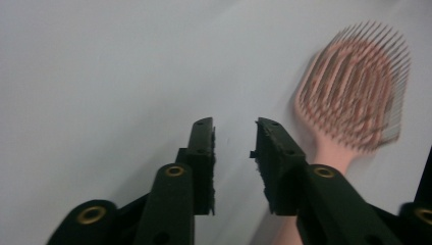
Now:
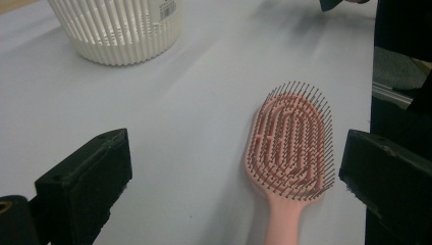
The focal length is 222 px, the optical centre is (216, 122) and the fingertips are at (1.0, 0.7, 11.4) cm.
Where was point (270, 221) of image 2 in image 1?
[316, 161]
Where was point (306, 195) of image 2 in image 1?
[359, 146]
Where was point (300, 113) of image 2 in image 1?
[368, 63]
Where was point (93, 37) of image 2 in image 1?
out of view
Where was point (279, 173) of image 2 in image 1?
[333, 118]
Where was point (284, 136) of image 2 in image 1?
[345, 84]
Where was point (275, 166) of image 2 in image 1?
[329, 112]
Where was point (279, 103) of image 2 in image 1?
[346, 49]
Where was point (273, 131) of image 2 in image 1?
[333, 77]
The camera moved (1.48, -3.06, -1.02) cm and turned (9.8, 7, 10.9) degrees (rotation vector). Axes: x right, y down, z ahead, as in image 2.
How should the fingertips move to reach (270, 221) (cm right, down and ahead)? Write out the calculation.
In image 1: (316, 161)
Lens distortion: small
Without the rotation = (316, 161) rotated by (-9.8, -7, -10.9) degrees = (297, 181)
Disparity in y = 181 − 221 = -40 px
Pixels from centre = 181 − 122 = 59 px
Depth = (focal length × move down − pixels from centre × move ahead) ÷ disparity = (222 × (-3.06) − 59 × (-1.02)) ÷ (-40) = (-679.32 − (-60.18)) ÷ (-40) = -619.14 ÷ (-40) = 15.5 cm
Right of the camera = (x − centre x) × depth ÷ focal length = (270 − 216) × 15.5 ÷ 222 = 3.8 cm
Down from the camera = (y − centre y) × depth ÷ focal length = (221 − 122) × 15.5 ÷ 222 = 6.9 cm
From the fingertips = (right, down, depth) − fingertips = (3.8, 6.9, 15.5) − (1.0, 0.7, 11.4) = (2.8, 6.2, 4.1) cm
Between the fingers? no
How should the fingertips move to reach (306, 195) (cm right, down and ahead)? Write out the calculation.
In image 1: (359, 146)
Lens distortion: small
Without the rotation = (359, 146) rotated by (-9.8, -7, -10.9) degrees = (331, 158)
Disparity in y = 158 − 195 = -37 px
Pixels from centre = 158 − 122 = 36 px
Depth = (focal length × move down − pixels from centre × move ahead) ÷ disparity = (222 × (-3.06) − 36 × (-1.02)) ÷ (-37) = (-679.32 − (-36.72)) ÷ (-37) = -642.6 ÷ (-37) = 17.4 cm
Right of the camera = (x − centre x) × depth ÷ focal length = (306 − 216) × 17.4 ÷ 222 = 7.1 cm
Down from the camera = (y − centre y) × depth ÷ focal length = (195 − 122) × 17.4 ÷ 222 = 5.7 cm
From the fingertips = (right, down, depth) − fingertips = (7.1, 5.7, 17.4) − (1.0, 0.7, 11.4) = (6.1, 5.0, 6.0) cm
Between the fingers? no
